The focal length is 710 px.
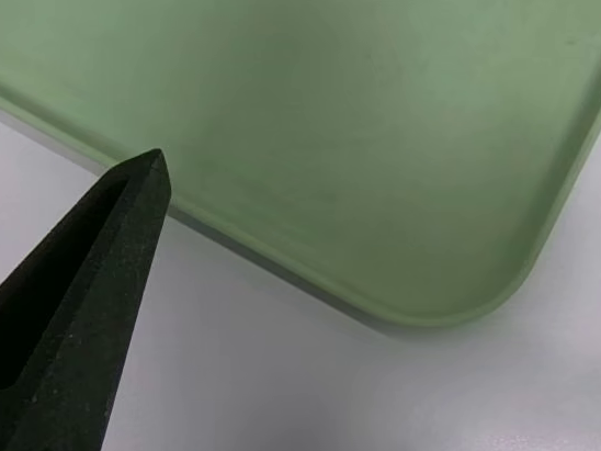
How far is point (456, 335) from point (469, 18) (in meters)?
0.103

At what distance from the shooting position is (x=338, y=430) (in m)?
0.210

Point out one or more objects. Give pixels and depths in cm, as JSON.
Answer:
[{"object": "bare green tray", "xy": [284, 23], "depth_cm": 23.1}]

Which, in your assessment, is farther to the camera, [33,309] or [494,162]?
[494,162]

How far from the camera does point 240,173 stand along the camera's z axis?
0.735 feet

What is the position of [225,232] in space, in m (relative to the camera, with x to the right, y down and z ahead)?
(-0.022, 0.002, 0.217)

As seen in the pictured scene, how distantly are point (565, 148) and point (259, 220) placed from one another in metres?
0.099

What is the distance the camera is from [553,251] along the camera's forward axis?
21.4 cm

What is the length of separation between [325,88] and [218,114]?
35 millimetres

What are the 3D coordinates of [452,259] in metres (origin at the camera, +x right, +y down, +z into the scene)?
(0.047, 0.010, 0.215)

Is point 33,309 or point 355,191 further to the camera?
point 355,191

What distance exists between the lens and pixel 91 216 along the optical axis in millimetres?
105

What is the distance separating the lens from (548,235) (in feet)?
0.691

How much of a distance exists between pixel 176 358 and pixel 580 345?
0.121 metres

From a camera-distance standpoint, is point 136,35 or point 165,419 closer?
point 165,419

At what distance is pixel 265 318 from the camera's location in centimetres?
21.7

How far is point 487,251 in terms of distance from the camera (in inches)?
8.43

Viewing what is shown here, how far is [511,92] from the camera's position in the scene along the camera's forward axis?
0.222 m
